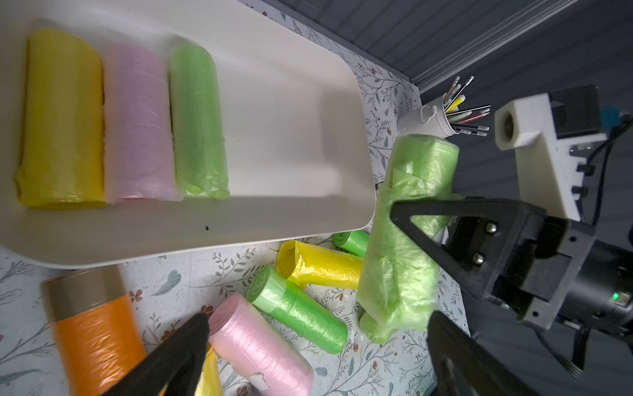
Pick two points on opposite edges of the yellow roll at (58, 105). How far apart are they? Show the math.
Physical size ≈ 13.2 cm
Edge pixels: (56, 29), (61, 208)
Apparent size = sqrt((61 - 56)^2 + (208 - 29)^2) = 179 px
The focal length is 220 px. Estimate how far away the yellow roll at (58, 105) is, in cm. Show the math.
Distance from the camera = focal length * physical size / apparent size = 220 * 13.2 / 179 = 16.2 cm
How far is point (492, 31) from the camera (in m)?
0.565
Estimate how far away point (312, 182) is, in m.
0.362
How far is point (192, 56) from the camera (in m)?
0.232
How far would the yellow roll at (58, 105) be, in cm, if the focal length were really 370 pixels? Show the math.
Distance from the camera = focal length * physical size / apparent size = 370 * 13.2 / 179 = 27.3 cm
